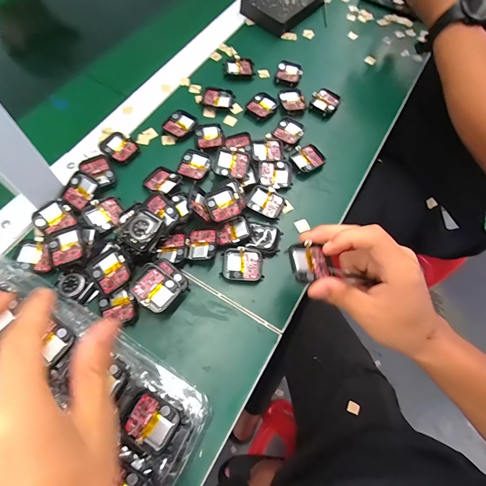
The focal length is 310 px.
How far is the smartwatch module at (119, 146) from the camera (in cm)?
39.9
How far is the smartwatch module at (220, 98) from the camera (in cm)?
44.5
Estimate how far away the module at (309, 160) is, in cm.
41.5
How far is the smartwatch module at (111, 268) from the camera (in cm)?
32.3
